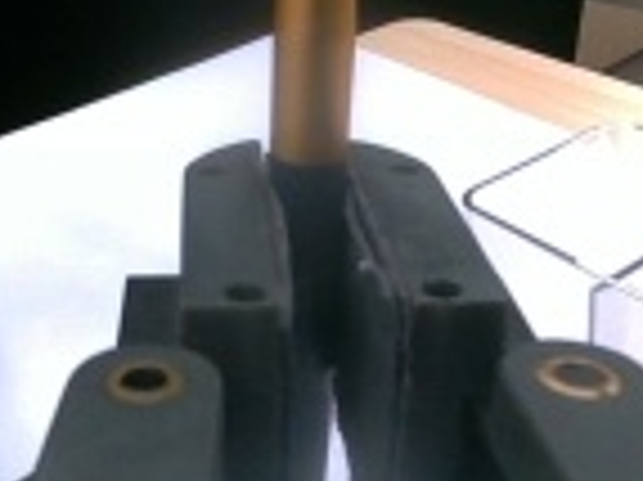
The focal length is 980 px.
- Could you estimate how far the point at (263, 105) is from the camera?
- I'd say 54 cm.
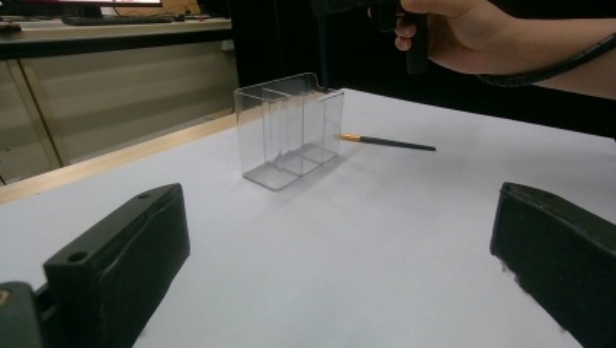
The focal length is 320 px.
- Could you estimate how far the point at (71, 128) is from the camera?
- I'd say 128 cm.
